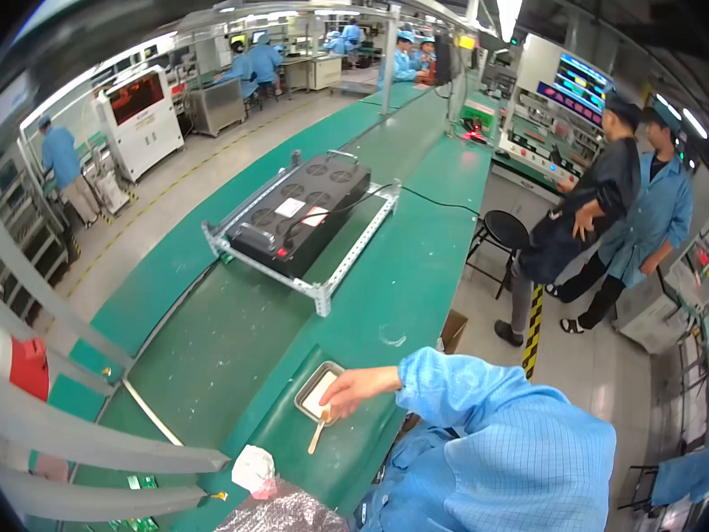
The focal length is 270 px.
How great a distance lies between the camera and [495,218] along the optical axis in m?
1.472

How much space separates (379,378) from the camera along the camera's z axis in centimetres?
38.6

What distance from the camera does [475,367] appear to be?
1.169 ft

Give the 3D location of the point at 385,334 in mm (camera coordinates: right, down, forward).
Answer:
(81, 182, 702)

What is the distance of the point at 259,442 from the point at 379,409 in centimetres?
30.4

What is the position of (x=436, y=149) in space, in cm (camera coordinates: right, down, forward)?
(48.9, -70.6, 148.1)

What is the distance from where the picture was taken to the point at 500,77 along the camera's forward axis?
7.295ft

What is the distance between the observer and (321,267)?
2.788 feet

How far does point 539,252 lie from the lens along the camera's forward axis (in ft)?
3.513

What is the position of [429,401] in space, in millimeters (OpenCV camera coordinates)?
(112, 203, 360)

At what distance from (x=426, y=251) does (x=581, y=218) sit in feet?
2.276

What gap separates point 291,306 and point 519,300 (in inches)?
46.10

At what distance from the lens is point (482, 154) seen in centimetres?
144.6

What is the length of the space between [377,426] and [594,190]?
3.430ft

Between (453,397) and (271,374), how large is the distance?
0.462 metres

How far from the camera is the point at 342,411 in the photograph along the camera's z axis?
1.426 ft

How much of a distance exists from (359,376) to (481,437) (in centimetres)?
25.2

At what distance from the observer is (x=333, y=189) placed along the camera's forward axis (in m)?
0.824
